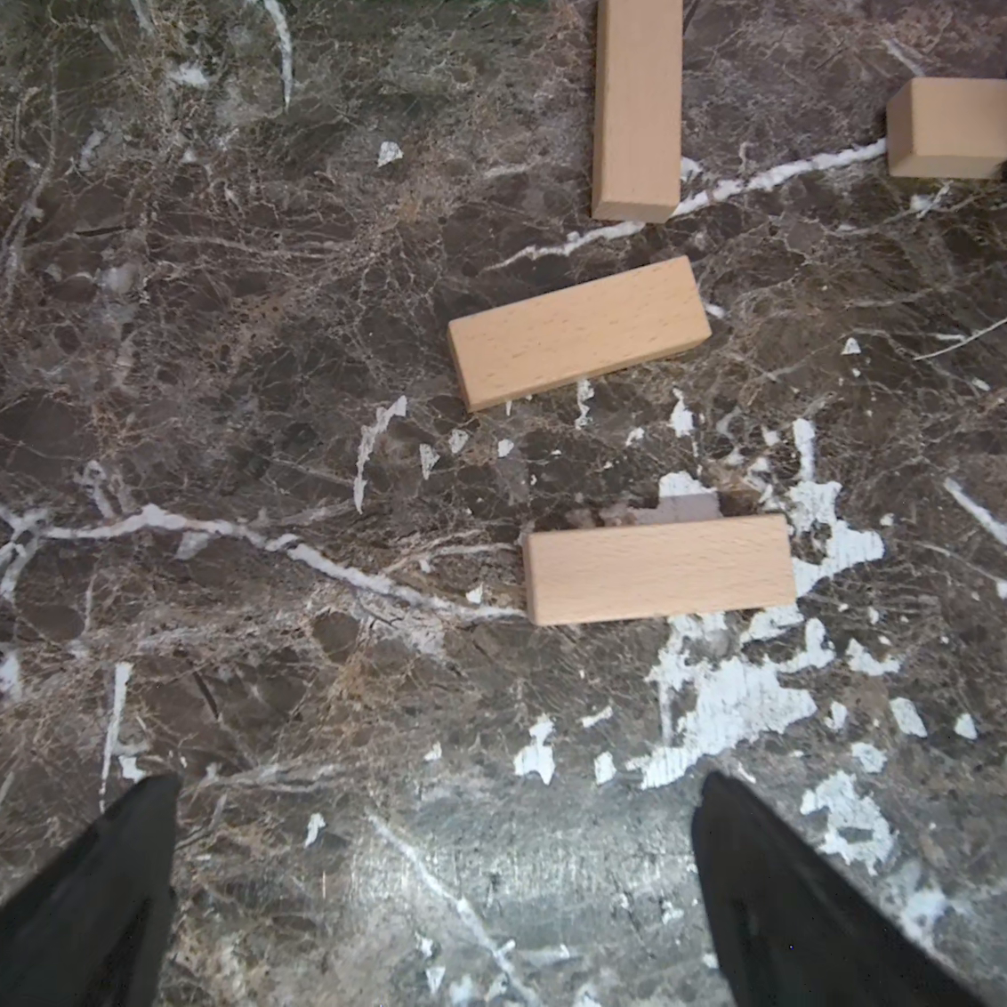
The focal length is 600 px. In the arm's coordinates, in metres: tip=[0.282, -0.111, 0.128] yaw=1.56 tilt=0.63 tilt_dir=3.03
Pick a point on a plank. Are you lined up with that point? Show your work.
Plank: pixel (600, 326)
Spot straight below the gripper: (415, 681)
Error right in the picture ~ 0.066 m
Error up in the picture ~ 0.115 m
Picture right, in the arm's axes = (cos(yaw), sin(yaw)) = (cos(1.56), sin(1.56)) = (0.011, 1.000)
Picture up, in the arm's axes = (-sin(yaw), cos(yaw)) = (-1.000, 0.011)
Move = error right * picture right + error up * picture up = 0.066 * (0.011, 1.000) + 0.115 * (-1.000, 0.011) = (-0.114, 0.067) m
Goal = tip + move = (0.282, -0.111) + (-0.114, 0.067) = (0.168, -0.044) m
Length of the move = sqrt((-0.114)**2 + 0.067**2) = 0.132 m
Lined up (within 0.02 m)? 0.132 >= 0.02, so no
